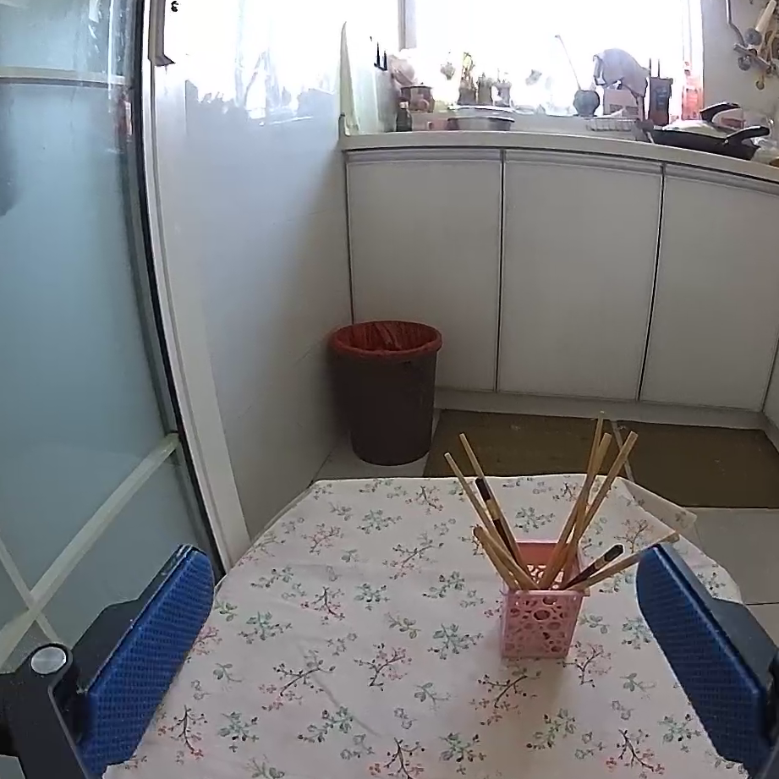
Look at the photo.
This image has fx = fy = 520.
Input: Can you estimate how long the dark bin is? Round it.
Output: Around 15 inches long.
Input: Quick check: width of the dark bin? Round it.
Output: Looks like 9 inches.
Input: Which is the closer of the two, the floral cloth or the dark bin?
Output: The floral cloth is closer to the camera.
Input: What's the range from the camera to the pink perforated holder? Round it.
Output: The depth is 18 inches.
